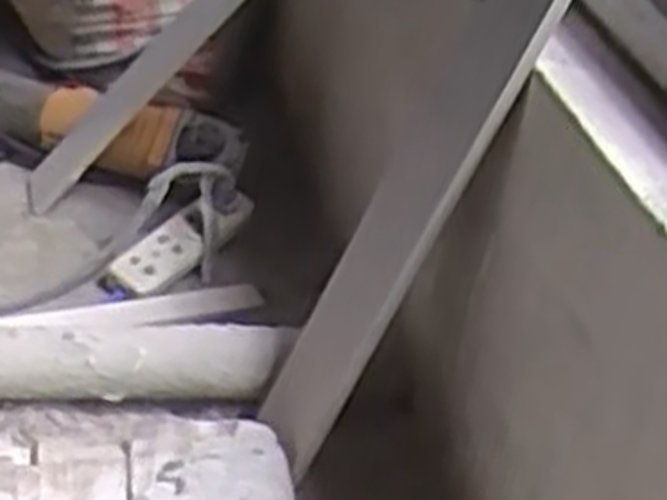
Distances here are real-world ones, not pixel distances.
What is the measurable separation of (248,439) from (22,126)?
0.419 m

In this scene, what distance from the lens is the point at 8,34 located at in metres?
1.288

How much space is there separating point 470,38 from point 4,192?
46.3cm

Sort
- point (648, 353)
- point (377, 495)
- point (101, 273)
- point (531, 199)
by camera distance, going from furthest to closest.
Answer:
point (101, 273) > point (377, 495) > point (531, 199) > point (648, 353)

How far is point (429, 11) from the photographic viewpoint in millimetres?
823

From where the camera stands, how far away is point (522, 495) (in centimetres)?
73.8

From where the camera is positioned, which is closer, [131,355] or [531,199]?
[531,199]

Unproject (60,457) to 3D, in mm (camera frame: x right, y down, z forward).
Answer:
(-170, 130, 801)

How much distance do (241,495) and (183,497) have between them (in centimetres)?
3.5

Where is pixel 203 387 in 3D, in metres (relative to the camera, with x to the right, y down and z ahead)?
(-0.087, 0.092, 0.869)

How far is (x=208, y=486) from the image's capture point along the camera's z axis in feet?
2.572

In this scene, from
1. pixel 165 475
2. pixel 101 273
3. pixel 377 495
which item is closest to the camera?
pixel 165 475

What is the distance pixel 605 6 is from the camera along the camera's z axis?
0.746 metres

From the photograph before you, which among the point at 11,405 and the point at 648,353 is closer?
the point at 648,353

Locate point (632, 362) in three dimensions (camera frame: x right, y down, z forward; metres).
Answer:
(0.135, 0.052, 0.618)

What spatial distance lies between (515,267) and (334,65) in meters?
0.303

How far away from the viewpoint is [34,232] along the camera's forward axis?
1054mm

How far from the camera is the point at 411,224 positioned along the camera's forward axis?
82.2cm

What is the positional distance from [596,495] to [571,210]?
0.463 feet

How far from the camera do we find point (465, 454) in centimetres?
80.0

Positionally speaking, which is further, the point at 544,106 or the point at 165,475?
the point at 165,475

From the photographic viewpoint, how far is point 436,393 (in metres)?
0.824

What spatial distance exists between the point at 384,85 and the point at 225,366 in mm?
223
